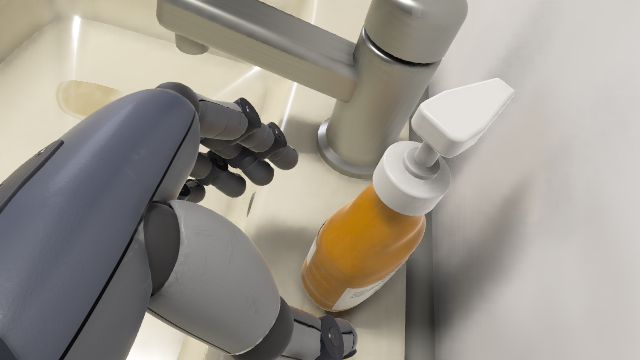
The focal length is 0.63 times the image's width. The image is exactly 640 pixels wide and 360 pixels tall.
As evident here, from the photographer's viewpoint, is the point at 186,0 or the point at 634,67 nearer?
the point at 634,67

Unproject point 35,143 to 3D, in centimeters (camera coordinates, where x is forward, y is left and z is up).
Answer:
(41.1, 28.6, 3.7)

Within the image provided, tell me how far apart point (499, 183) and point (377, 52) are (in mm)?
100

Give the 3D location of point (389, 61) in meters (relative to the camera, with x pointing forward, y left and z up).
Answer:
(0.230, -0.039, 0.067)

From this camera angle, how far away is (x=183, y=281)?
9.4 centimetres

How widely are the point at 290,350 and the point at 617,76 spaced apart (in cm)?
16.1

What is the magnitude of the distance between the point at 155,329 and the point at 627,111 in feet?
1.120

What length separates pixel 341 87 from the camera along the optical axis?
25.6cm

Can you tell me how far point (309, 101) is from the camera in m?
0.342

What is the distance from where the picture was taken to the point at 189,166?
11.7 centimetres

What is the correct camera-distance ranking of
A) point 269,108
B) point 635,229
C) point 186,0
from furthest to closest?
point 269,108 > point 186,0 > point 635,229

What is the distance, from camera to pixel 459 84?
32.5cm

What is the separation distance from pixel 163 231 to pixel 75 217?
0.019m

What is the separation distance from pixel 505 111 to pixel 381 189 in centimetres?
11.5

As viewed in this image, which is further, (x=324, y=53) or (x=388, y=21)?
(x=324, y=53)

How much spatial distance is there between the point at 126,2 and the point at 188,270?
21.35 inches

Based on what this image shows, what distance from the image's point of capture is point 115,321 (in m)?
0.076

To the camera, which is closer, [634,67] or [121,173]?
[121,173]

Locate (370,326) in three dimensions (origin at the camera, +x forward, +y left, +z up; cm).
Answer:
(24.0, -3.0, -8.6)

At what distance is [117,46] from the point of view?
513 millimetres

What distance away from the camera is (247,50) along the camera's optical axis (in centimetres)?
24.5

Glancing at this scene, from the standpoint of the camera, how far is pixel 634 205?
0.452 ft

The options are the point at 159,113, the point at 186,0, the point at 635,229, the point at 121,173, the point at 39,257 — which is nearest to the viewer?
the point at 39,257
